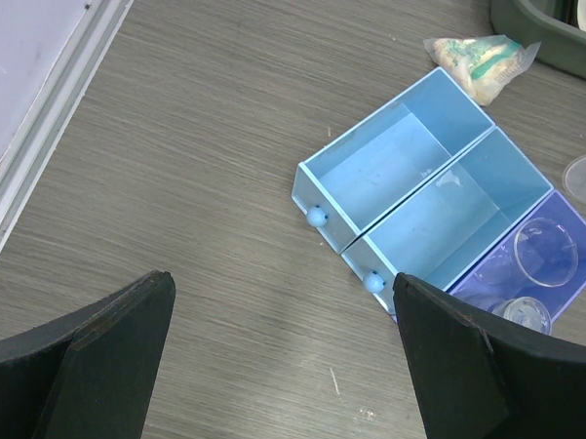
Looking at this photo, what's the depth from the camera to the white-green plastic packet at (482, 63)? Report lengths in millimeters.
approx. 409 millimetres
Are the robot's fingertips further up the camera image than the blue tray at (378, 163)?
no
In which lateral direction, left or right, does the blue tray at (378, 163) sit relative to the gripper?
right
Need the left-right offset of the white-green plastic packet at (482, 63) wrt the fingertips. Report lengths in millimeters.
right: 212 millimetres
